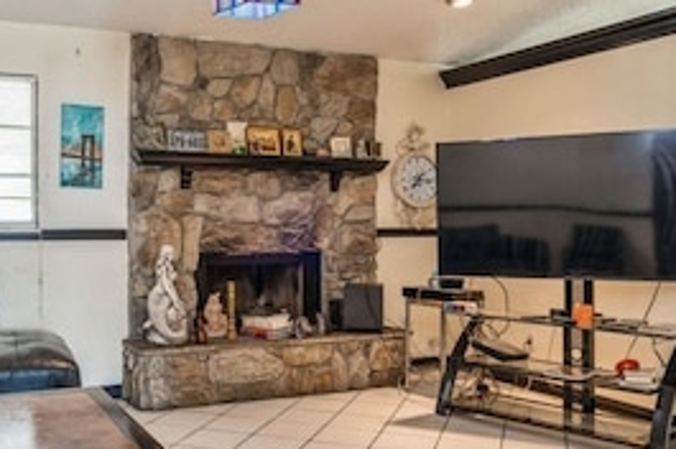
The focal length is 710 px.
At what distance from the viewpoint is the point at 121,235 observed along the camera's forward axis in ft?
14.3

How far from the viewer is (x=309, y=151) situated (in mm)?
4921

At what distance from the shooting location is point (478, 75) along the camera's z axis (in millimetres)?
5257

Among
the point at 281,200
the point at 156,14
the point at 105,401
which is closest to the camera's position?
the point at 105,401

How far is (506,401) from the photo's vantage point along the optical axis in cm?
437

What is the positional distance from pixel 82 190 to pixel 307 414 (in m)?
1.91

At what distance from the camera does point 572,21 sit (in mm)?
4543

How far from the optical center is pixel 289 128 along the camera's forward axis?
15.9ft

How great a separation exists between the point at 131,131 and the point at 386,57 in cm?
196

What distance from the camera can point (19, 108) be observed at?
4.11 metres

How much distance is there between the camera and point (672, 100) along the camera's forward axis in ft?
13.3

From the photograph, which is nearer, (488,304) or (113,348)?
(113,348)

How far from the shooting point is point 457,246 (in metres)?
4.35

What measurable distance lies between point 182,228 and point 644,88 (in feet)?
9.30

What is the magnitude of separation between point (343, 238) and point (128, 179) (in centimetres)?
157

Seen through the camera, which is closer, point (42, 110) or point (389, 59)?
point (42, 110)

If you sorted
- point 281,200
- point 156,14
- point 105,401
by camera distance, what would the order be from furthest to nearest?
point 281,200, point 156,14, point 105,401

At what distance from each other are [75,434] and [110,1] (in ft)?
8.52

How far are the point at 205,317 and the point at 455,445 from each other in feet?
5.69

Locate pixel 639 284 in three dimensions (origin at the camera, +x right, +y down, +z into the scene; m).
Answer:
(1.68, 0.34, 4.31)

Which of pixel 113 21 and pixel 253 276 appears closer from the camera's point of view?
pixel 113 21

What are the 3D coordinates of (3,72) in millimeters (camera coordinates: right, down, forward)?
(-2015, -911, 4022)

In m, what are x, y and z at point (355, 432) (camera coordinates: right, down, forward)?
(0.07, 1.08, 3.77)
